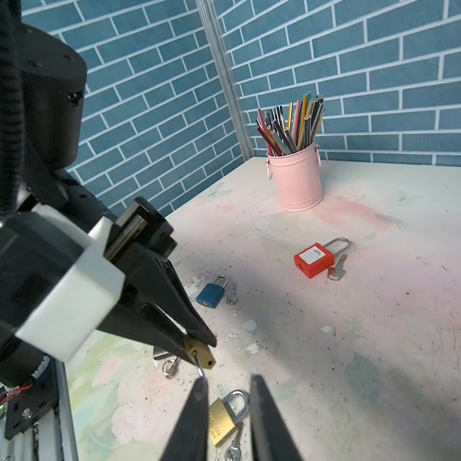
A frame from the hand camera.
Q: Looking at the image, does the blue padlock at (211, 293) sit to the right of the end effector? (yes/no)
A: no
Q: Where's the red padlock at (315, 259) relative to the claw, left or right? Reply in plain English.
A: Easy: right.
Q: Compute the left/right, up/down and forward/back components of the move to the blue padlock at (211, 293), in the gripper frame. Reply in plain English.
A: You'd move 18 mm left, 172 mm down and 279 mm forward.
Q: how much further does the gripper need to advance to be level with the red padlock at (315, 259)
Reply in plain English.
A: Around 270 mm forward.
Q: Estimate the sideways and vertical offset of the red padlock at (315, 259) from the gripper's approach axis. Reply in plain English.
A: Aligning the claw with the red padlock at (315, 259) in the tool frame takes 138 mm right and 109 mm down.
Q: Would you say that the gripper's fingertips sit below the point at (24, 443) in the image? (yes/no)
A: No.
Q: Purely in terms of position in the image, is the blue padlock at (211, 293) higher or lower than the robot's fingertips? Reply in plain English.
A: In the image, the blue padlock at (211, 293) appears higher than the robot's fingertips.
